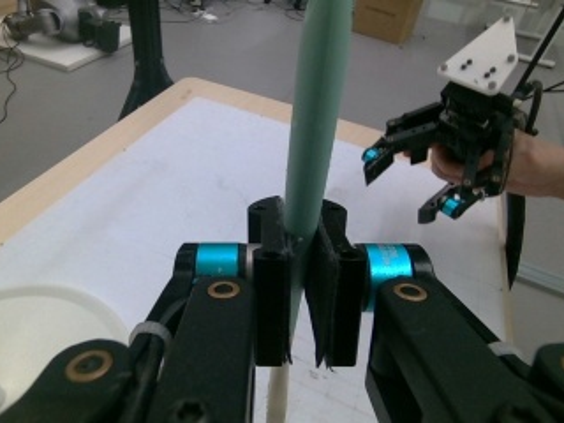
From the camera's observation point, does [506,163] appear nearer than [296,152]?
No

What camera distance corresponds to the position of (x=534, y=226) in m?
1.537

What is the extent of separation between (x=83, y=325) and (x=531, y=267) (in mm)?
1467

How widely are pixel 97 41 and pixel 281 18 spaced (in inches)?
59.32

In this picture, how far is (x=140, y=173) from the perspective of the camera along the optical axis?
48.6cm

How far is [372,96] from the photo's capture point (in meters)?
2.200

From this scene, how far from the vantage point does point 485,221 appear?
521 mm

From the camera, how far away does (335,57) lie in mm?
70

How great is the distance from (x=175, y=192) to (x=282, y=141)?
0.198 meters

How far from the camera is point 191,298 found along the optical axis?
6.6 cm

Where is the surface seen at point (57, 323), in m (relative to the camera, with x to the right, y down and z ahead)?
(-0.194, 0.097, 0.314)

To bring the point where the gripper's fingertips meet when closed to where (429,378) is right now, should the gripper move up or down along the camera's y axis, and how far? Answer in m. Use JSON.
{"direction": "down", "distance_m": 0.017}

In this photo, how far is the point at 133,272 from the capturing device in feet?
1.236

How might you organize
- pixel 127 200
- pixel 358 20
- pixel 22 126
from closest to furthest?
pixel 127 200 < pixel 22 126 < pixel 358 20

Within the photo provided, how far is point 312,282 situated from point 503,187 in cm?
32.9

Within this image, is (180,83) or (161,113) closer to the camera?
(161,113)

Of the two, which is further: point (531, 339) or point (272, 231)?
point (531, 339)

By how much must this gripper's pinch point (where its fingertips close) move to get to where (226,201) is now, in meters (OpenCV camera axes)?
(-0.072, -0.018, 0.359)

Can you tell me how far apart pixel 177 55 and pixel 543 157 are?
7.463 ft

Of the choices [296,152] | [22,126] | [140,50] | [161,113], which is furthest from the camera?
[22,126]

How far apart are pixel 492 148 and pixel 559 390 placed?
0.355 metres

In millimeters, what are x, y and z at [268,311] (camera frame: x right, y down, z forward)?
(-3, 21, 82)

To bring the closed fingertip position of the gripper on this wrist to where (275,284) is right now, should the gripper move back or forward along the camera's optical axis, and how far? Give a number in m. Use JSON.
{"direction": "back", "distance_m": 0.033}

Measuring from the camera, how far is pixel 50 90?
1783mm

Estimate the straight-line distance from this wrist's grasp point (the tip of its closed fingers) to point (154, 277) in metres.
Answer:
0.300

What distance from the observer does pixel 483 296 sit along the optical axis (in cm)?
42.6

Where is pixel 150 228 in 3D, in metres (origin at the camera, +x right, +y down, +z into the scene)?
(-0.149, 0.019, 0.423)
